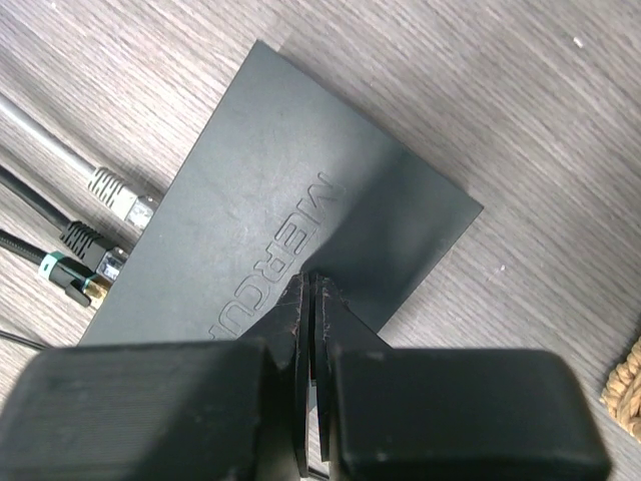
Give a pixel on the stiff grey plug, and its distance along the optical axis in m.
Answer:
(119, 192), 0.162 m

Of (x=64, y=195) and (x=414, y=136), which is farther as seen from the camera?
(x=64, y=195)

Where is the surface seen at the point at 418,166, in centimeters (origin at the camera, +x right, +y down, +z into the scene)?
(3.4, -2.6, 13.9)

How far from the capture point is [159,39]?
163mm

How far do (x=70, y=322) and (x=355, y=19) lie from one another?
7.75 inches

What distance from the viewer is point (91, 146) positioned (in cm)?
17.7

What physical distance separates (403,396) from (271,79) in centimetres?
12.8

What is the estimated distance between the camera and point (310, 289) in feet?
0.418

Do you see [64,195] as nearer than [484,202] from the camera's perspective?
No

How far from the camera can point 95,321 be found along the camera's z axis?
0.549 ft

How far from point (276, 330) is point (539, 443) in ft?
0.220

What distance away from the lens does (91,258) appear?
17.0 cm

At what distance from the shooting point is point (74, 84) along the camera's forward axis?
6.73 inches

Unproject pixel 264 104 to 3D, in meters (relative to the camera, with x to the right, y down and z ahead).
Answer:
(-0.020, -0.048, 0.140)

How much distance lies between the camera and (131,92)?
0.555 ft

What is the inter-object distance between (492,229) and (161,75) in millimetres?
155

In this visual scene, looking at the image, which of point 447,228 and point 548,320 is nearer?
point 447,228

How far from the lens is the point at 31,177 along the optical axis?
0.183 metres
